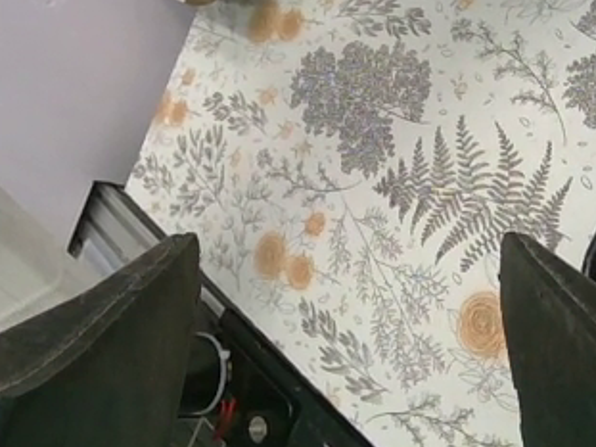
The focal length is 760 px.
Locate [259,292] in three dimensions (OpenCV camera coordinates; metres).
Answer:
(-0.031, 0.056, 0.632)

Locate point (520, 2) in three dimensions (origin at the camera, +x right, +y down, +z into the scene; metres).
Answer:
(0.147, -0.145, 0.478)

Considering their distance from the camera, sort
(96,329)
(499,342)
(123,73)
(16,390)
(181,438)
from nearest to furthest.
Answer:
(16,390)
(96,329)
(499,342)
(181,438)
(123,73)

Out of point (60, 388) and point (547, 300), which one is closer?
point (60, 388)

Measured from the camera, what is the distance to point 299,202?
2.003 ft

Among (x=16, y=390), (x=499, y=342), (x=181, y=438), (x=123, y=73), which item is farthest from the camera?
(x=123, y=73)

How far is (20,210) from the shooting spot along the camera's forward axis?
0.46 metres

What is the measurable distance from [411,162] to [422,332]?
0.12m

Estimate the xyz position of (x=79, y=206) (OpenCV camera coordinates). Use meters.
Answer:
(-0.243, -0.021, 0.865)

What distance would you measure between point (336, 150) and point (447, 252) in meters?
0.14

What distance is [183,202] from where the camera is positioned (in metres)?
0.74

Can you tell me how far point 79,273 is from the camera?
0.51m

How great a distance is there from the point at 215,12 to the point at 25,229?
372mm

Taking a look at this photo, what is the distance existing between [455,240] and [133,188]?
42.9 cm

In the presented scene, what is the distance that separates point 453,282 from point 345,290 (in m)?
0.10

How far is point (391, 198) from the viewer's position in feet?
1.76

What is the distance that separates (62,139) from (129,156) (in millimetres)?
81

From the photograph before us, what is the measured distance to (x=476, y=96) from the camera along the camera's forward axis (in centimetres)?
49.5

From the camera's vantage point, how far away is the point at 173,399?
134mm

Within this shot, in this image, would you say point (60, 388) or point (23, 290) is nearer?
point (60, 388)

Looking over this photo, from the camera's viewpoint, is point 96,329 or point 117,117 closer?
point 96,329

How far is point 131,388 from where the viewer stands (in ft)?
0.36

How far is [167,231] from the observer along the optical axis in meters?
0.75
